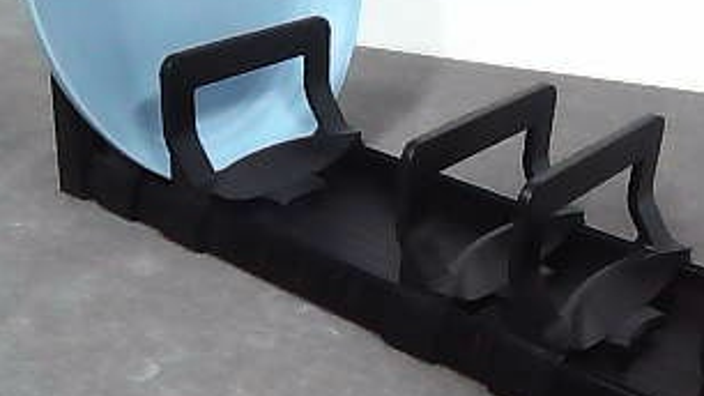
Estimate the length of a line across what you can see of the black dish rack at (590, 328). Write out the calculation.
Actual span ≈ 11.4 cm
Opposite edges: (499, 395), (629, 125)
Apparent span = sqrt((629 - 499)^2 + (395 - 125)^2) = 300 px
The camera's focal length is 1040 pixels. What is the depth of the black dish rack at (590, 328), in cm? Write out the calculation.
Depth = focal length * actual span / apparent span = 1040 * 11.4 / 300 = 39.5 cm
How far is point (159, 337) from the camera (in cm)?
39.1
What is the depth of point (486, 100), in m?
0.64
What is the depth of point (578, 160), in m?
0.36
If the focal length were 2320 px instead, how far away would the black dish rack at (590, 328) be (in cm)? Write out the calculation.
Depth = focal length * actual span / apparent span = 2320 * 11.4 / 300 = 88.2 cm
